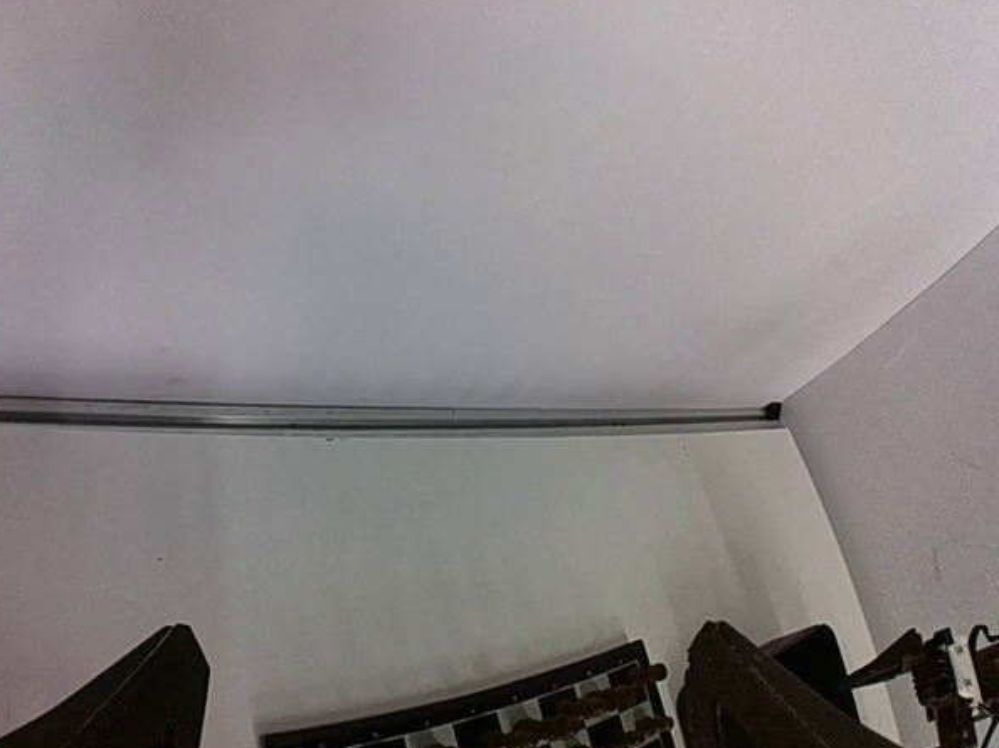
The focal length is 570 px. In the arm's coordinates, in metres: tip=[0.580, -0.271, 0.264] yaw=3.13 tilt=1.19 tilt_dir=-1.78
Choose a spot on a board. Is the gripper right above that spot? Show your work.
Board: at (463, 720)
Where the gripper would land: (241, 726)
Error right in the picture ≈ 0.127 m
Error up in the picture ≈ 0.016 m
Picture right, in the arm's axes = (cos(yaw), sin(yaw)) = (cos(3.13), sin(3.13)) = (-1.000, 0.012)
Picture up, in the arm's axes = (-sin(yaw), cos(yaw)) = (-0.012, -1.000)
Move = error right · picture right + error up · picture up = 0.127 · (-1.000, 0.012) + 0.016 · (-0.012, -1.000) = (-0.127, -0.014) m
Target = tip + move = (0.580, -0.271) + (-0.127, -0.014) = (0.453, -0.285) m
Distance to move = √((-0.127)² + (-0.014)²) = 0.128 m
Lined up (within 0.02 m)? 0.128 ≥ 0.02, so no
